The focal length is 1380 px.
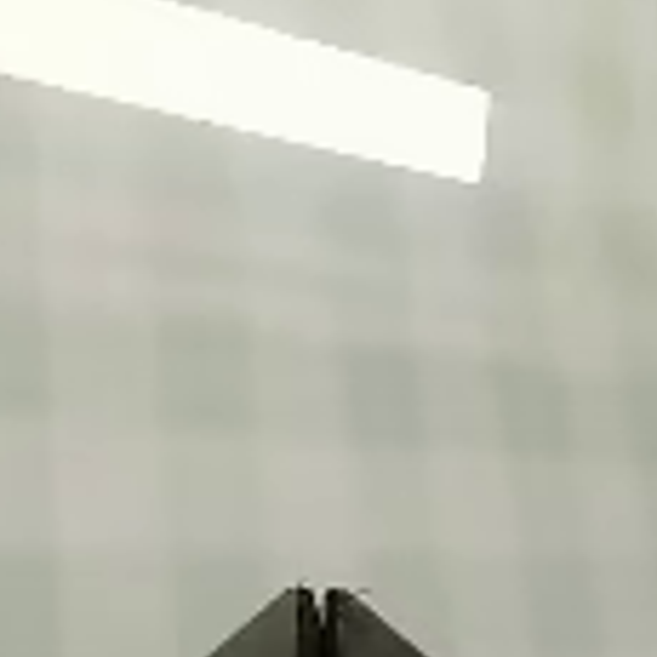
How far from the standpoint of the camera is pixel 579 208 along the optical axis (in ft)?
1.992

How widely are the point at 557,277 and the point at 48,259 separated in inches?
9.21

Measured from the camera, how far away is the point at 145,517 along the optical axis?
1.431 feet

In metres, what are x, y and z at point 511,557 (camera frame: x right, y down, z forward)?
(0.070, 0.087, 0.519)

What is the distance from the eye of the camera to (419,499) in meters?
0.503

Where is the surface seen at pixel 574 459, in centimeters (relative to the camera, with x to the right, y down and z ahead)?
(10.0, 5.3, 55.5)

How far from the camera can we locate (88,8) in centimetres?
48.6

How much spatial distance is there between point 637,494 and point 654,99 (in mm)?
204

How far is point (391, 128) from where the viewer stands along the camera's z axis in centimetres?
55.6

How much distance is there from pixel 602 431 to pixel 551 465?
0.119 feet

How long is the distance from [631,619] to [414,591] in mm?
110

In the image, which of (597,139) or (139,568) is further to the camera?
(597,139)

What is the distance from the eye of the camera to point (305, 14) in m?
0.546

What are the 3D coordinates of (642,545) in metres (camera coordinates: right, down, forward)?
(0.130, 0.090, 0.562)

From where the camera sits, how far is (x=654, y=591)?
55.7 cm

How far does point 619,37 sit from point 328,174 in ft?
0.691

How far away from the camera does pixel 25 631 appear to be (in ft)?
1.317

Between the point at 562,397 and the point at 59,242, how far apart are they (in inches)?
8.76

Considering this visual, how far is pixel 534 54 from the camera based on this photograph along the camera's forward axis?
24.50 inches

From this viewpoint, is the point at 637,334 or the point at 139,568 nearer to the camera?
the point at 139,568
